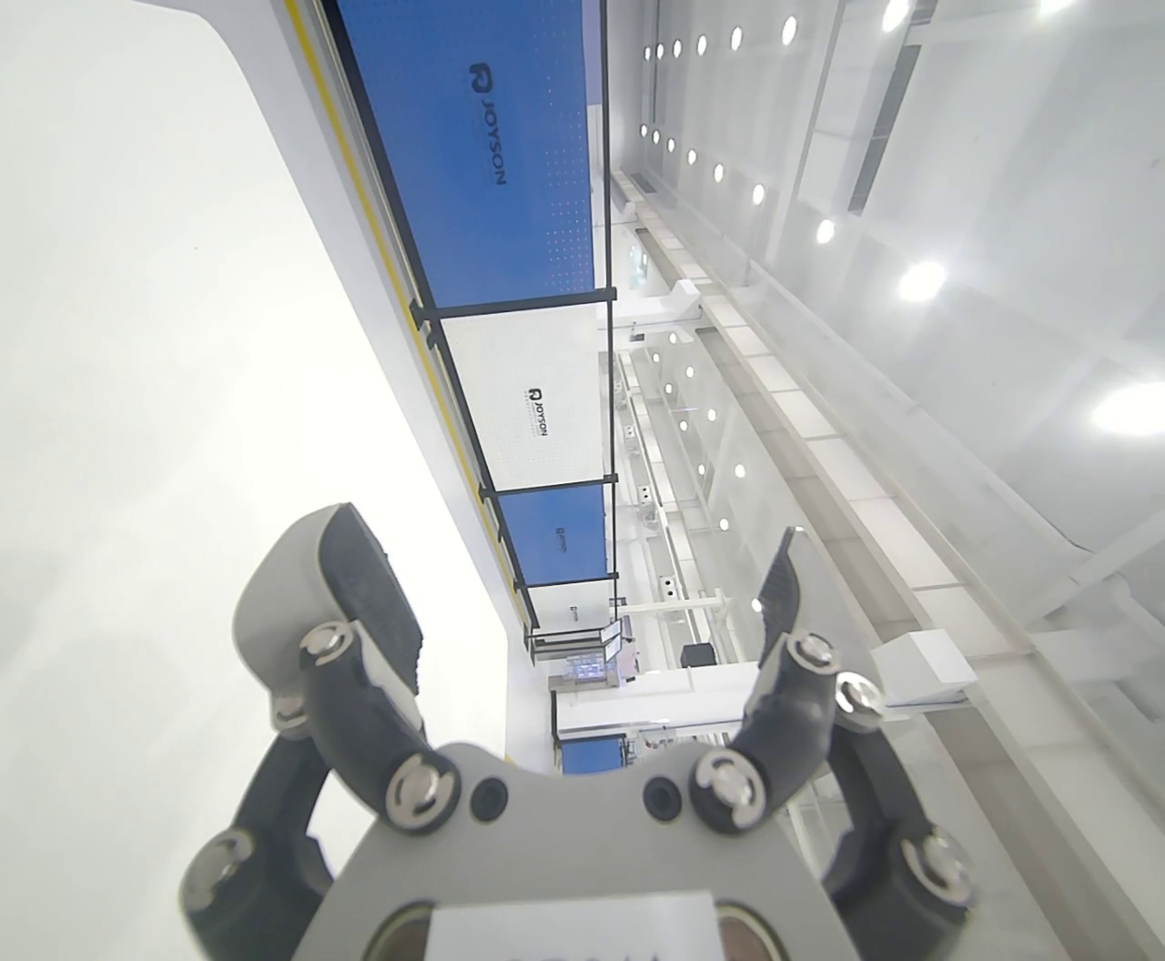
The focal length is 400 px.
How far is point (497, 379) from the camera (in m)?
2.048
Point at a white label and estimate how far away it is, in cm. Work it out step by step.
Position in the image: (649, 925)
Endpoints: (430, 926), (717, 926)
Apparent size = 717 - 430 = 287 px
Physical size: about 3.4 cm
Depth = focal length * physical size / apparent size = 400 * 3.4 / 287 = 4.7 cm
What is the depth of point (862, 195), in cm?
371.0
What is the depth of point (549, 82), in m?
1.372
